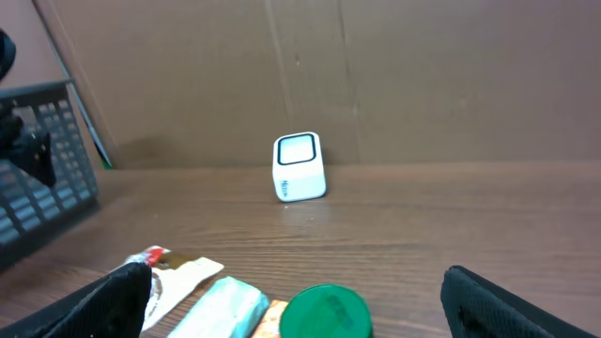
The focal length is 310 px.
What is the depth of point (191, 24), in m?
0.668
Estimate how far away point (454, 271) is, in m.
0.089
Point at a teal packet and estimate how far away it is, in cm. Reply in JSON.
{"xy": [223, 315], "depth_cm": 30.4}
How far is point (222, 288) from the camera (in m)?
0.335
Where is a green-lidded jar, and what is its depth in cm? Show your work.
Position in the image: (326, 313)
Edges: (285, 311), (368, 311)
Size in pixels = 368 − 285 = 83 px
Real size ≈ 6.1 cm
Distance from the camera = focal length × real size ÷ size in pixels = 310 × 6.1 ÷ 83 = 22.8 cm
